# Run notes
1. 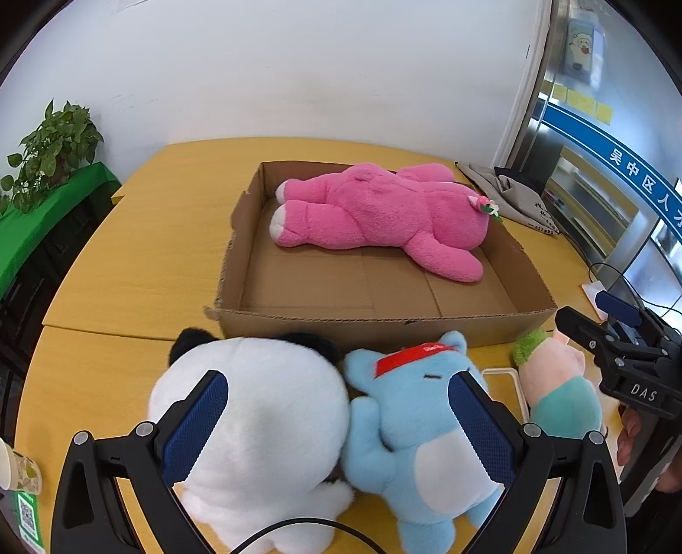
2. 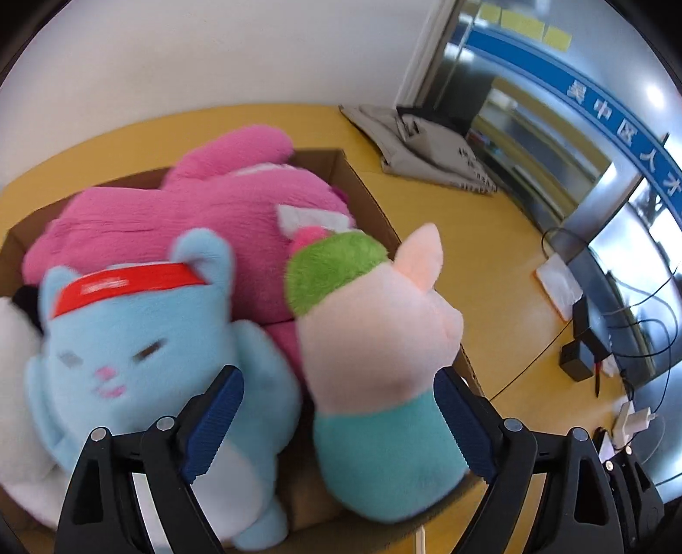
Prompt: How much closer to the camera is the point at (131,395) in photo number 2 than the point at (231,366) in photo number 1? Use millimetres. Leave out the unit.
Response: 85

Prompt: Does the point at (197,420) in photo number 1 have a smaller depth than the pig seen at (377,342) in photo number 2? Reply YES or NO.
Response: YES

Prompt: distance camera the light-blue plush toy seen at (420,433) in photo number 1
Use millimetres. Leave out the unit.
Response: 171

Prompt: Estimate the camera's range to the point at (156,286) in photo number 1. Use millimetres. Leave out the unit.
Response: 316

